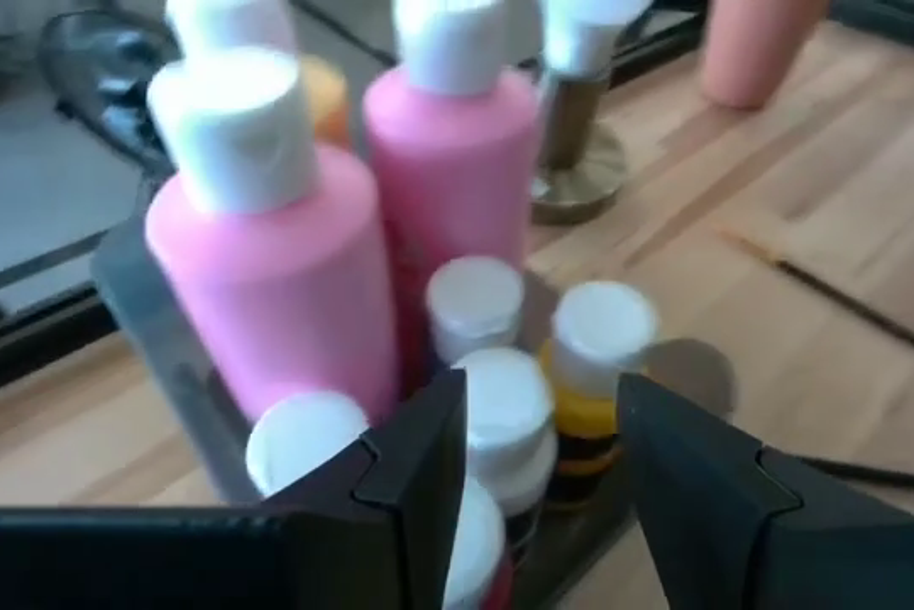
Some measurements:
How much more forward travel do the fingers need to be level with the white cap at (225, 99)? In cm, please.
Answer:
Around 0.7 centimetres to go.
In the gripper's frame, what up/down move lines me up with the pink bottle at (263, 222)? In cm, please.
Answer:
Move the gripper 3.4 centimetres up.
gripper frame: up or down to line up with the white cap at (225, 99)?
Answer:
Shift up.
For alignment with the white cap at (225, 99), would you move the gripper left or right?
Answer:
Left for the white cap at (225, 99).
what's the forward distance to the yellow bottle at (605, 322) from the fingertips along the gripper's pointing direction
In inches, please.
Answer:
1.5 inches more.
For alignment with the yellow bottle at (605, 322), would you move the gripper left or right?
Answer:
Hmm, right.
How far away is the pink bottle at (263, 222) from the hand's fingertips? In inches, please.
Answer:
Around 2.6 inches to the pink bottle at (263, 222).
